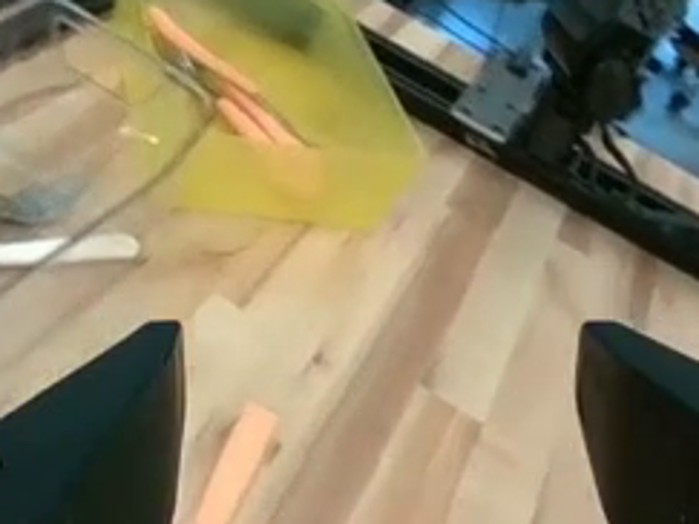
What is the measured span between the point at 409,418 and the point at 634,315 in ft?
0.83

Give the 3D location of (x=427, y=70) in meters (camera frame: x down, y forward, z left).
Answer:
(-0.177, 0.856, -0.070)

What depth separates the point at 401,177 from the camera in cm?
63.1

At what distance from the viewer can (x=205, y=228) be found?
0.59 meters

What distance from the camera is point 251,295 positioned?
0.57 meters

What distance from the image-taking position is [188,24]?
29.92 inches

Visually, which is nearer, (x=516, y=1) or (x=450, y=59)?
(x=450, y=59)

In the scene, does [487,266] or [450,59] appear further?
[450,59]

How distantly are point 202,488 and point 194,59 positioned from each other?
0.38 metres

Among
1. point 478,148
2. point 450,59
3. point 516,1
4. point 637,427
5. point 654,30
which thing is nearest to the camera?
point 637,427

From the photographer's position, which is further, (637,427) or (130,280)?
(130,280)

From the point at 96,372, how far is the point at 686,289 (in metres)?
0.75

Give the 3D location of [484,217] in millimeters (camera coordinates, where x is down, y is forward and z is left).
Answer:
(-36, 734, -104)

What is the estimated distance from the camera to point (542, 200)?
2.592 ft

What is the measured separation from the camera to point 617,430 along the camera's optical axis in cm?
9.8

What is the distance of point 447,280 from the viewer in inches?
25.75

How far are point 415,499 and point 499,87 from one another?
0.47 meters

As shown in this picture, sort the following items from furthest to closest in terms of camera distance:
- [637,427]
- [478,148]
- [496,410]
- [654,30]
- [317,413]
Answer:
[478,148] → [654,30] → [496,410] → [317,413] → [637,427]

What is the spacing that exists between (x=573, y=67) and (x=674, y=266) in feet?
0.63

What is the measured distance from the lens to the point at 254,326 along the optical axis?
546mm

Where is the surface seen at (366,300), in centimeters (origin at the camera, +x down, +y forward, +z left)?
(2.4, 60.4, -1.0)

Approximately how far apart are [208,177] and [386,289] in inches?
5.45

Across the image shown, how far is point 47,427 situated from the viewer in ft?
0.25
